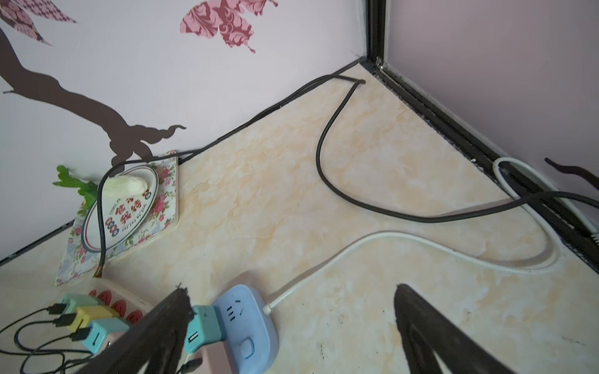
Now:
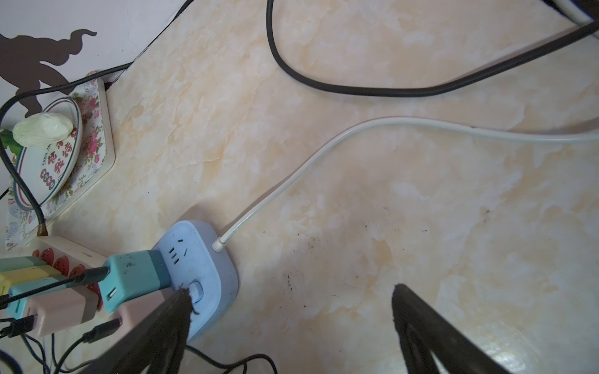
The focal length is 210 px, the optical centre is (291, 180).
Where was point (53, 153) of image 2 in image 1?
[122, 206]
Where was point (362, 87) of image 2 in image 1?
[380, 208]
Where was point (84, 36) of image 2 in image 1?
[177, 129]
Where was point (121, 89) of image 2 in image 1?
[192, 167]
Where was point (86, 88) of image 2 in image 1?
[162, 161]
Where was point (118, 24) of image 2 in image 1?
[202, 124]
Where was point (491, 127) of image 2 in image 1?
[467, 252]
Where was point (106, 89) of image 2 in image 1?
[179, 164]
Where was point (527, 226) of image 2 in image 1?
[495, 328]
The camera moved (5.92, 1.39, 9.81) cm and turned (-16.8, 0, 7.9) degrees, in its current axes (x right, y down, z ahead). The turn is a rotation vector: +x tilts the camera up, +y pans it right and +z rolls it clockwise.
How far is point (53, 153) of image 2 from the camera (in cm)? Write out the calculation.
Same point in image 1: (122, 206)
Lens distortion: small
With the camera's turn undone = (122, 206) rotated by (16.8, 0, -7.9) degrees = (124, 167)
Disparity in x = 124 - 53 = 71 px
Pixels from centre = 124 - 291 = -167 px
Depth = (focal length * move right - pixels from centre * move ahead) / disparity = (210 * 5.92 - (-167) * 9.81) / 71 = (1243.2 - (-1638.27)) / 71 = 2881.47 / 71 = 40.6 cm
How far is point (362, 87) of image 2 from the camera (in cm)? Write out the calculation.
Same point in image 1: (380, 208)
Lens distortion: small, but non-square pixels can throw off triangulation
Depth by eye ≈ 20.2 cm
